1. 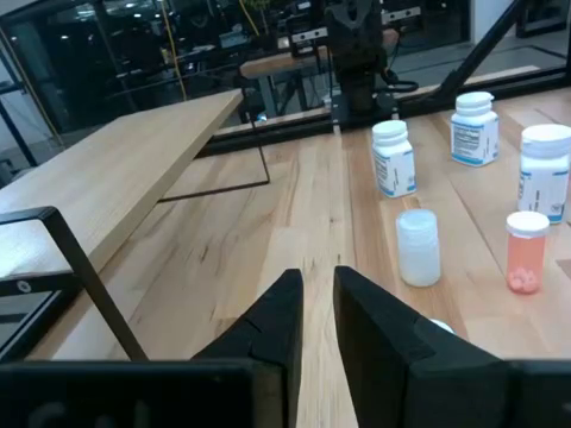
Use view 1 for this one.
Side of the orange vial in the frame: right.
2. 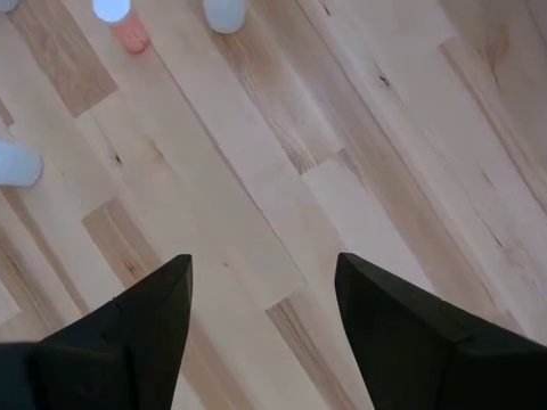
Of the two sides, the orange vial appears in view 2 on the left.
